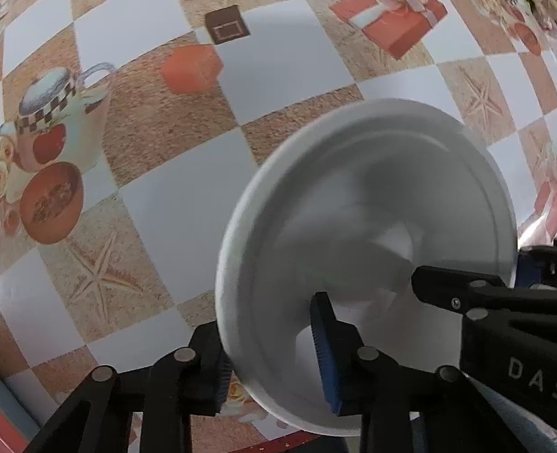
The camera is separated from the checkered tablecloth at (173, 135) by 12.0 centimetres.
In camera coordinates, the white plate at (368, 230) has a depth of 12.4 centimetres.
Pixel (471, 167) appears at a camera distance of 9.3 centimetres.
